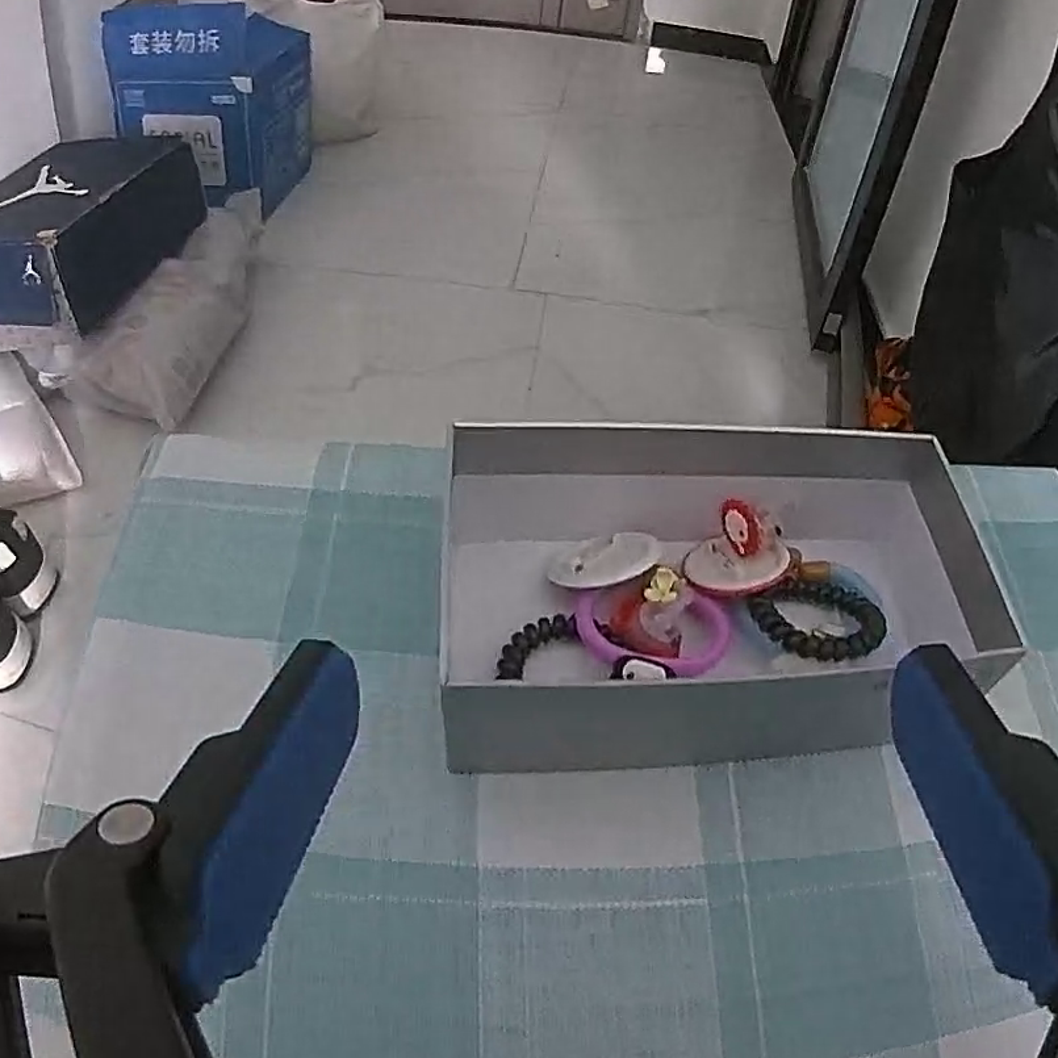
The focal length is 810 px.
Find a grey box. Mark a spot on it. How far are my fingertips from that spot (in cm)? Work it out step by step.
Where the fingertips would meet: at (619, 662), depth ≈ 13.1 cm
Grey box: at (866, 500), depth ≈ 31.1 cm
Forward = object depth − fingertip depth = 31.1 − 13.1 = 18.0 cm
Right of the fingertips ≈ 9.8 cm
Down from the fingertips ≈ -1.5 cm
Straight-line distance = √(forward² + right² + down²) = √(18.0² + 9.8² + (-1.5)²) = 20.5 cm
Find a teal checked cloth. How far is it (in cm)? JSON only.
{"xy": [690, 1016], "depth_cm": 19.5}
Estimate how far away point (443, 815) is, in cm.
23.0
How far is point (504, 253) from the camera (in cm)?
124.4
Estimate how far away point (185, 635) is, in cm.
25.4
